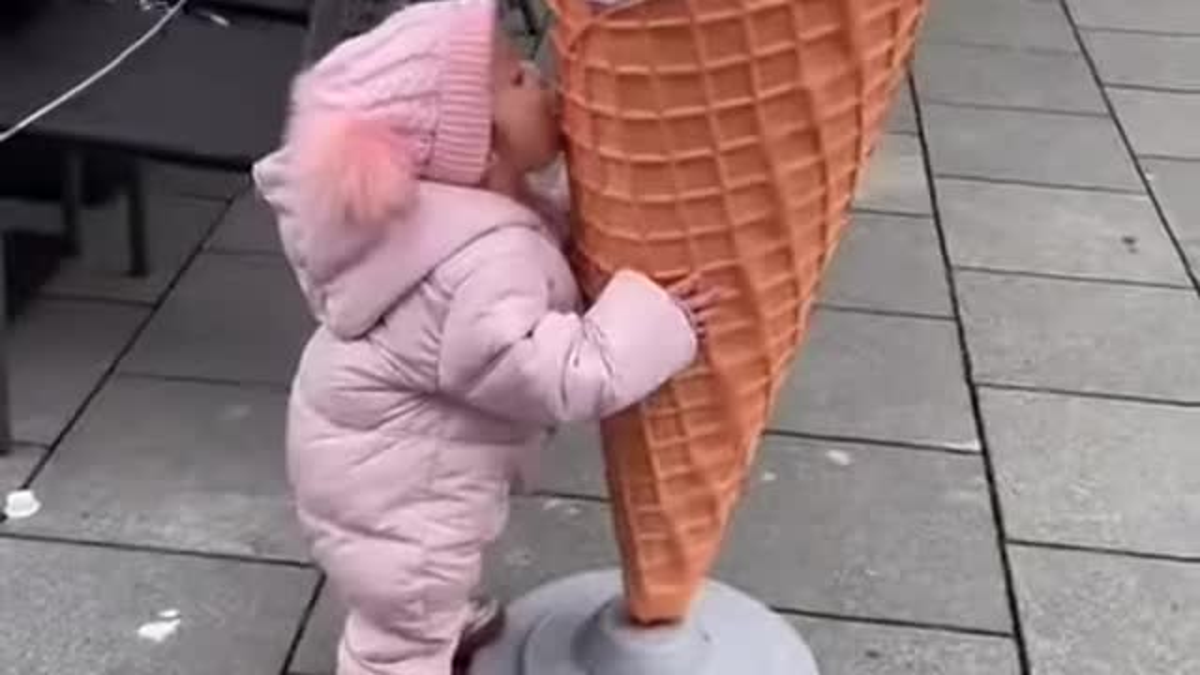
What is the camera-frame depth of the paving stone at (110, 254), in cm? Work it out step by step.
Edge pixels: (43, 291), (222, 204)
Physical size across the line of sight: about 37.9 cm
Apparent size = sqrt((222 - 43)^2 + (291 - 204)^2) = 199 px
Focal length: about 2080 px
Distance = focal length * physical size / apparent size = 2080 * 37.9 / 199 = 396.1 cm
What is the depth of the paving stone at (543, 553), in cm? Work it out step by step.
Edge pixels: (488, 561), (617, 560)
Physical size across the line of sight: about 19.0 cm
Apparent size = sqrt((617 - 488)^2 + (561 - 560)^2) = 129 px
Distance = focal length * physical size / apparent size = 2080 * 19.0 / 129 = 306.4 cm
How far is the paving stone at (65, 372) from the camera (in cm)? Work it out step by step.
Edge pixels: (122, 304), (15, 446)
Physical size across the line of sight: about 30.5 cm
Apparent size = sqrt((122 - 15)^2 + (446 - 304)^2) = 178 px
Distance = focal length * physical size / apparent size = 2080 * 30.5 / 178 = 356.4 cm
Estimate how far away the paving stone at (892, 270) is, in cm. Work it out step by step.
Edge pixels: (821, 290), (947, 290)
Physical size across the line of sight: about 24.9 cm
Apparent size = 947 - 821 = 126 px
Distance = focal length * physical size / apparent size = 2080 * 24.9 / 126 = 411.0 cm
